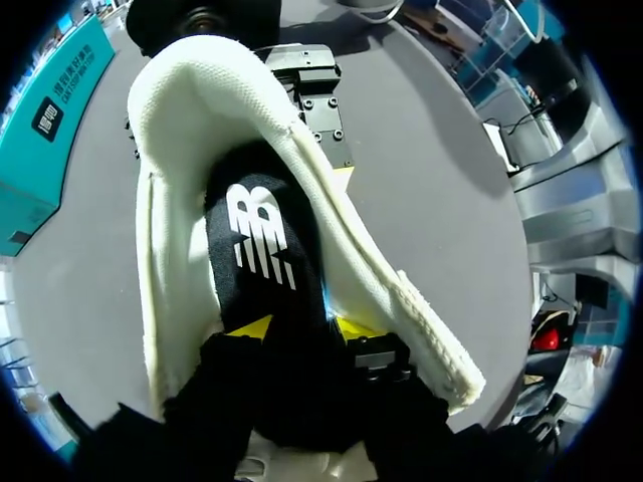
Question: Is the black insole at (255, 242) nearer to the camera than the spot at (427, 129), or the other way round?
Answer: black insole at (255, 242)

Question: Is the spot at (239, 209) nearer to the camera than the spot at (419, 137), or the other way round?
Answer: spot at (239, 209)

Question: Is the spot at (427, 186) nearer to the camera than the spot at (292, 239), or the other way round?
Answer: spot at (292, 239)

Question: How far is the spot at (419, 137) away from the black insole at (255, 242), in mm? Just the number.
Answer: 194

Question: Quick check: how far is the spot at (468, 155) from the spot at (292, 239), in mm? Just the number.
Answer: 244

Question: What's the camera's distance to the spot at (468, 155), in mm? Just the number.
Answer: 196

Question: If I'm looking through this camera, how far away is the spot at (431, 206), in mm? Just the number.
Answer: 174

